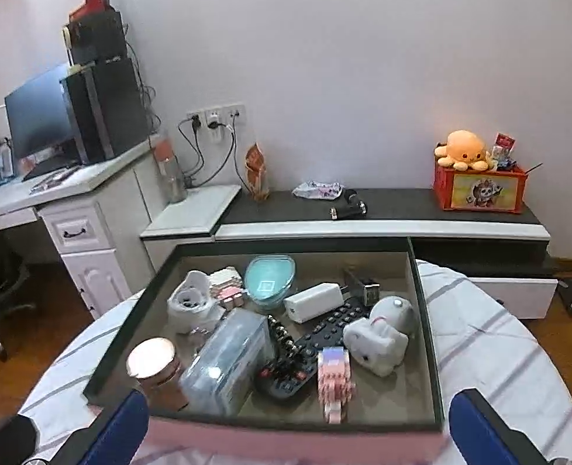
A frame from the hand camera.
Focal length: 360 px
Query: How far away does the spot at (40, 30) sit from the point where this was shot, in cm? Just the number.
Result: 128.1
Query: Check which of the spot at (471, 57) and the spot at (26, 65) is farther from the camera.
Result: spot at (26, 65)
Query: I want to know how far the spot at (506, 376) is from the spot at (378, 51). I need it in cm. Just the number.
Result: 123.4
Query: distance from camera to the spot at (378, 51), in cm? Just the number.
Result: 118.8
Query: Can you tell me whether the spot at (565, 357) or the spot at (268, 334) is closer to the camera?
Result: spot at (268, 334)
